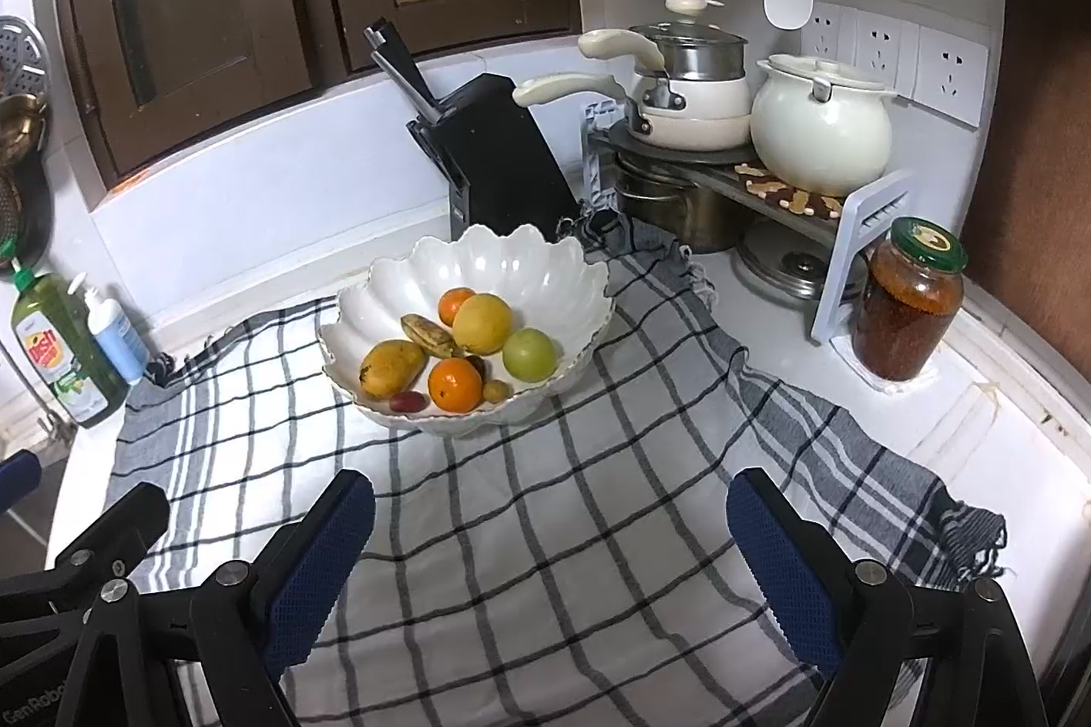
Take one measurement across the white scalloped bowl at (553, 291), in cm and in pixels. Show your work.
Actual size ≈ 27.2 cm
Edges: (326, 362), (610, 298)
Size in the image = √((610 - 326)² + (362 - 298)²) = 291 px
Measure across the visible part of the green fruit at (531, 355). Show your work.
Actual size ≈ 4.9 cm
Edges: (501, 355), (556, 355)
Size in the image = 556 - 501 = 55 px
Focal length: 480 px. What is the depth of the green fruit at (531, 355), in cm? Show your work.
Distance from the camera = focal length · actual size / size in the image = 480 · 4.9 / 55 = 42.8 cm
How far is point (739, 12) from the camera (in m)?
0.50
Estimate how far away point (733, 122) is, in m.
0.49
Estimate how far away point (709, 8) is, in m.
0.52
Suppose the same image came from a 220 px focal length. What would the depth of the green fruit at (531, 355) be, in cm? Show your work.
Distance from the camera = focal length · actual size / size in the image = 220 · 4.9 / 55 = 19.6 cm
